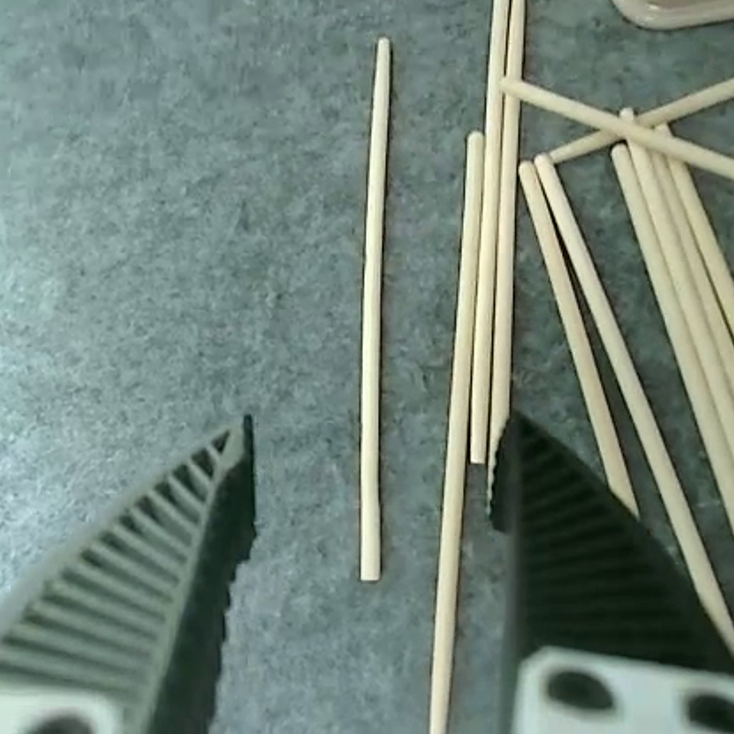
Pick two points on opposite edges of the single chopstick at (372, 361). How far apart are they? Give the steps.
Real size ≈ 19.2 cm
Edges: (368, 581), (379, 39)
Apparent size = √((379 − 368)² + (581 − 39)²) = 542 px
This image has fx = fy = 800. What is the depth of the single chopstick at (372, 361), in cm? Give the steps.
Depth = focal length × real size ÷ apparent size = 800 × 19.2 ÷ 542 = 28.3 cm
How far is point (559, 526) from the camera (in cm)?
10.3
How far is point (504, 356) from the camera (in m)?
0.252
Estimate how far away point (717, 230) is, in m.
0.255
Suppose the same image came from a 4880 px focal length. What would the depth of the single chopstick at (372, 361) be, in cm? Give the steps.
Depth = focal length × real size ÷ apparent size = 4880 × 19.2 ÷ 542 = 172.9 cm
